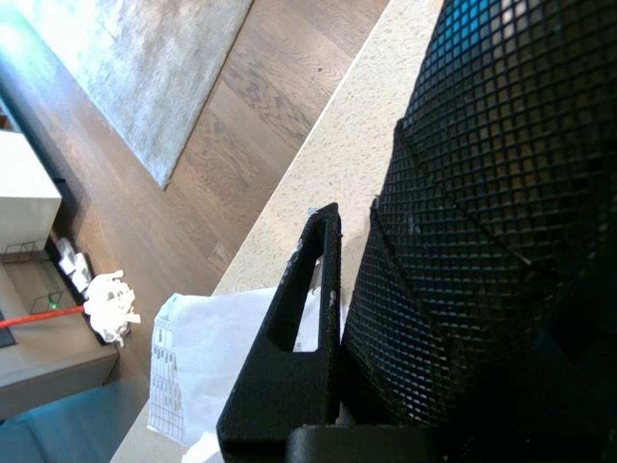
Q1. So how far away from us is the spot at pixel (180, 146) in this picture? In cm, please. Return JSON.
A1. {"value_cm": 196.2}

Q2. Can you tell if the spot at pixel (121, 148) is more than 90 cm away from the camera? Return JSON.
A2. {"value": true}

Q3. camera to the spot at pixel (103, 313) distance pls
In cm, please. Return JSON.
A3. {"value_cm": 224.1}

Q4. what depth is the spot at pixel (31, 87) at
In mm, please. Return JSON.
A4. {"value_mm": 2816}

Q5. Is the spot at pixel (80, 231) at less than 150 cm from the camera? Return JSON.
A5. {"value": false}

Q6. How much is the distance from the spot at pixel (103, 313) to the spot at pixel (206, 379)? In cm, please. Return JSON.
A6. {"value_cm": 188.7}

